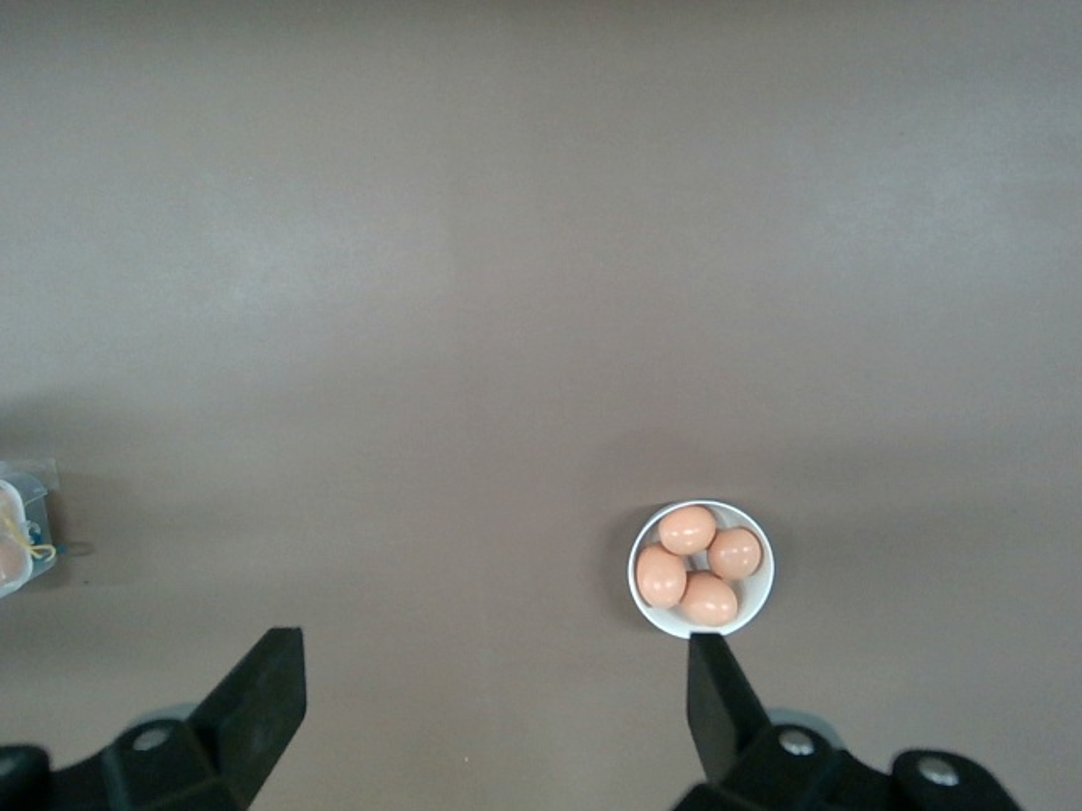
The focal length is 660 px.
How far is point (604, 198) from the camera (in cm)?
54.1
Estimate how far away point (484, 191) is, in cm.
54.2
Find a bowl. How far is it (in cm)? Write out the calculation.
Position in the image: (753, 590)
Edge pixels: (628, 569), (773, 569)
Apparent span = 773 - 628 = 145 px
Actual span ≈ 12.1 cm
Depth = focal length · actual span / apparent span = 660 · 12.1 / 145 = 55.1 cm
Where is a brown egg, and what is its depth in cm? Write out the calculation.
Position in the image: (707, 604)
Edge pixels: (685, 593), (735, 609)
Apparent span = √((735 - 685)² + (609 - 593)²) = 52 px
Actual span ≈ 4.1 cm
Depth = focal length · actual span / apparent span = 660 · 4.1 / 52 = 52.0 cm
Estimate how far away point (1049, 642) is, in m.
0.576
